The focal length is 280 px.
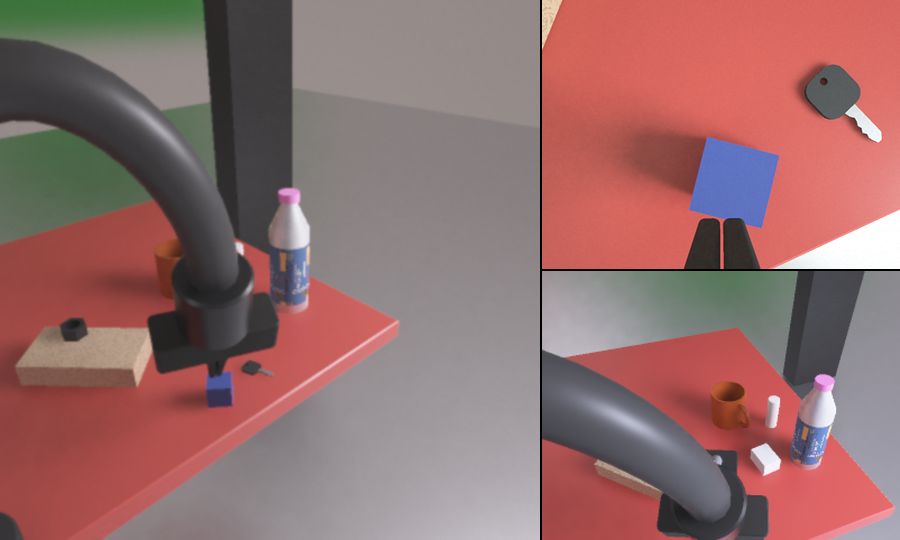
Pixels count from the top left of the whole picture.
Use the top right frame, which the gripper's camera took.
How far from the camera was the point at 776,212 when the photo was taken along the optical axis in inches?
5.65

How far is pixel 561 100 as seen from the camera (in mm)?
143

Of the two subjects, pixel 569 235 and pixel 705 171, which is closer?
pixel 705 171

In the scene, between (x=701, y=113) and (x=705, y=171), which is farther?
(x=701, y=113)

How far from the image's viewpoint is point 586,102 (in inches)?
5.65

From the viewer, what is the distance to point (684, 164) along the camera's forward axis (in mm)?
143

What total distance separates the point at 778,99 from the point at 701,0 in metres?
0.064

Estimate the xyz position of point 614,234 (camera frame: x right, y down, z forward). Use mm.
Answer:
(-53, 50, 142)

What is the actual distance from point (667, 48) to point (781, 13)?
6.1cm

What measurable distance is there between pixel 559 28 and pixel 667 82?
0.061m

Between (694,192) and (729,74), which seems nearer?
(694,192)

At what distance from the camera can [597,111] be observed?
0.144 metres

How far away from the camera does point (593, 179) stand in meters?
0.142

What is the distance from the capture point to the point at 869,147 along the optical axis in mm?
146

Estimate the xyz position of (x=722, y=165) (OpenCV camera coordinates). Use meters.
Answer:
(0.001, 0.012, 0.114)

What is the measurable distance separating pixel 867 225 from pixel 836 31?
811 millimetres

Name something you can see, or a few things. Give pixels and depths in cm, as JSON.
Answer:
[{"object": "cube", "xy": [734, 182], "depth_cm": 11.4}, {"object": "key", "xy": [839, 99], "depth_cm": 14.3}]

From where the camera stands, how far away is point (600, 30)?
14.5 centimetres
